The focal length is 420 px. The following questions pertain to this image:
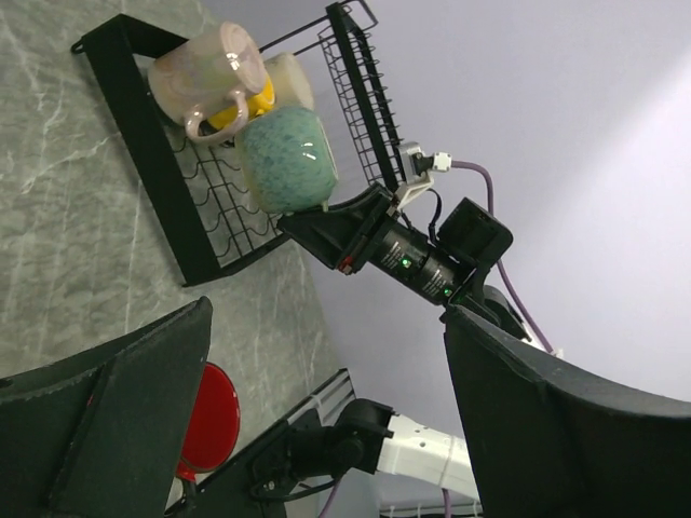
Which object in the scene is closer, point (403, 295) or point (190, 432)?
point (190, 432)

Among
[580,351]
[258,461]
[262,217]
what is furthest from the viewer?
[580,351]

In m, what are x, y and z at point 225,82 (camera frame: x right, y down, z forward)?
(-0.138, -0.208, 0.487)

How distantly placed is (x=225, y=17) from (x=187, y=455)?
77.0cm

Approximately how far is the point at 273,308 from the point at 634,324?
0.617 m

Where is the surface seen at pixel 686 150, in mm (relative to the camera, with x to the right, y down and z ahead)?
(564, -184, 689)

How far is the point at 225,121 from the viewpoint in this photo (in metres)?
0.601

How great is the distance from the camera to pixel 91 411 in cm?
8.0

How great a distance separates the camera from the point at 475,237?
45.1 cm

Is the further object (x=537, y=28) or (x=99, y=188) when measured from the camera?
(x=537, y=28)

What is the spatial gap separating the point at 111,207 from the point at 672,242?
83.4 cm

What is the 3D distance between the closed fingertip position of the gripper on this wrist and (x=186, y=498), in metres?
0.263

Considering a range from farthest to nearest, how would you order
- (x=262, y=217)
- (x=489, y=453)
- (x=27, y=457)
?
(x=262, y=217)
(x=489, y=453)
(x=27, y=457)

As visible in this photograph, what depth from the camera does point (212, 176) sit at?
0.596m

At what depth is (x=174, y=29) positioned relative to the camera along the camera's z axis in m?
0.632

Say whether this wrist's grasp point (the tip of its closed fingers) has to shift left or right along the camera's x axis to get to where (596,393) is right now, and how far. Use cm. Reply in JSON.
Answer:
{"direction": "right", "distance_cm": 4.9}

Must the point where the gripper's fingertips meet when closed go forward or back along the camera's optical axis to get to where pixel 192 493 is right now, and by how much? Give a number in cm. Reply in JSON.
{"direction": "forward", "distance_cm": 17.6}

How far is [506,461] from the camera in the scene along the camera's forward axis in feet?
0.299

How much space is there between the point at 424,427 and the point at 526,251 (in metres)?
0.400

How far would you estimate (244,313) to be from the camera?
0.594 metres

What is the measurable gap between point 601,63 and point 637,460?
860 millimetres

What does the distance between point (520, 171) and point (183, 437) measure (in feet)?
2.519

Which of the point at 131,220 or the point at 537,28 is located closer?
the point at 131,220

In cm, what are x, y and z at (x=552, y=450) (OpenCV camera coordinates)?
(3.5, 3.2, 7.1)

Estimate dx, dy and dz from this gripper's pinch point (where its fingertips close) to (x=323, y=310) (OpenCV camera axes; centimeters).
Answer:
(-3.6, 8.0, 70.6)

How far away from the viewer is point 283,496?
0.525m

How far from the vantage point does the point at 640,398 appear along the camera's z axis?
0.224 ft
